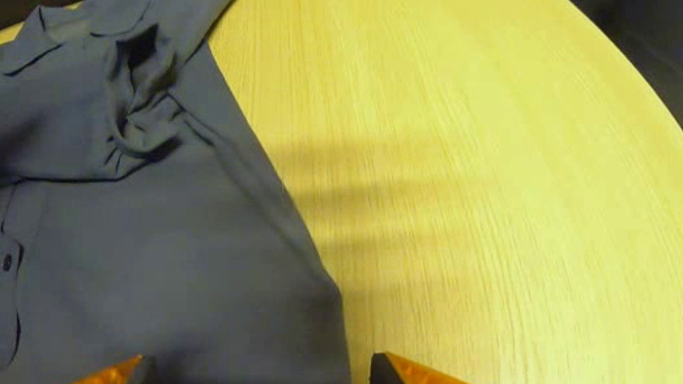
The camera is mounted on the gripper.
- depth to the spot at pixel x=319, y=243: 24.5 cm.
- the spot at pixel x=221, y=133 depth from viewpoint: 28.0 cm.
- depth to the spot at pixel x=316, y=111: 31.2 cm.
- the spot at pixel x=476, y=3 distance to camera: 39.4 cm.
